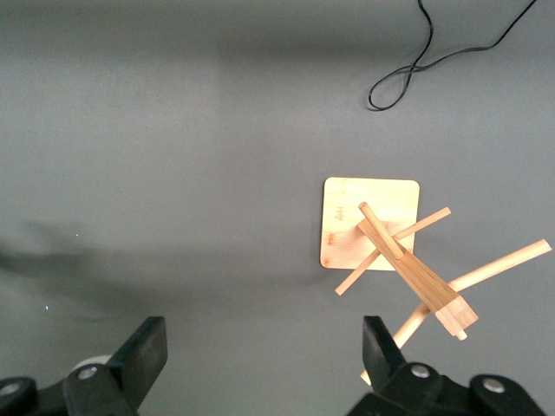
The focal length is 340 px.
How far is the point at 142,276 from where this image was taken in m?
0.618

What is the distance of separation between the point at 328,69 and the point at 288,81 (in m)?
0.067

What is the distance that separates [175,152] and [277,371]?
0.449m

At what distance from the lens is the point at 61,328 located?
641 millimetres

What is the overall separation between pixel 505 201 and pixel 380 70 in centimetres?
31.0

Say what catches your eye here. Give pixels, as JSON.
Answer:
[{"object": "rack", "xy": [368, 221]}]

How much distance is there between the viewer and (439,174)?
568mm

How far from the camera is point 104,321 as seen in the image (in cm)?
63.5

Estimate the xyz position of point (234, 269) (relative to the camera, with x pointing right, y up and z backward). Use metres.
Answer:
(-0.083, -0.108, -0.609)

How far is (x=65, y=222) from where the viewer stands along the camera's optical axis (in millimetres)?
606

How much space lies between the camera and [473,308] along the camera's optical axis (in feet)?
1.984

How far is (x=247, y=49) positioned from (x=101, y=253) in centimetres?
44.5

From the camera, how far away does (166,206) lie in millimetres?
594

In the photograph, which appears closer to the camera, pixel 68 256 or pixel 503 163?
pixel 503 163

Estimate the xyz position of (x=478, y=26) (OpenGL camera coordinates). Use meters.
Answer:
(0.315, 0.291, -0.528)

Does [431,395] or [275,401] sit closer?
[431,395]

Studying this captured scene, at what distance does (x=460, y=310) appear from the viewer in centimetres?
25.4

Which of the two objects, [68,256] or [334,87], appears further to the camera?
[68,256]
